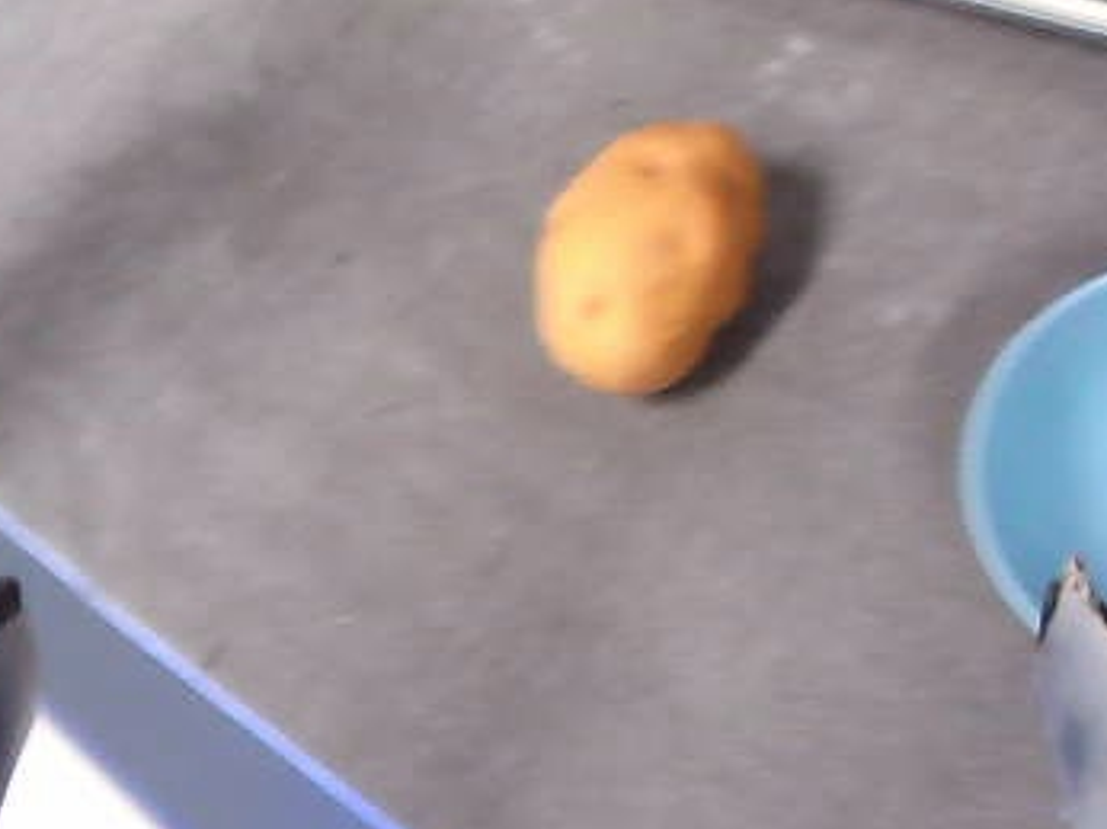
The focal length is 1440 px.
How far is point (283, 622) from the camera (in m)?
0.482
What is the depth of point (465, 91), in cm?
57.7
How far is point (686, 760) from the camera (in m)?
0.407
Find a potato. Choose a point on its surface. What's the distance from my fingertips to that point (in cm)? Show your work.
Where the fingertips would meet: at (539, 619), depth ≈ 13.4 cm
Potato: at (654, 235), depth ≈ 43.6 cm
Forward = object depth - fingertip depth = 43.6 - 13.4 = 30.2 cm
Right of the fingertips ≈ 3.4 cm
Down from the fingertips ≈ -5.8 cm
Total distance = √(forward² + right² + down²) = √(30.2² + 3.4² + (-5.8)²) = 30.9 cm
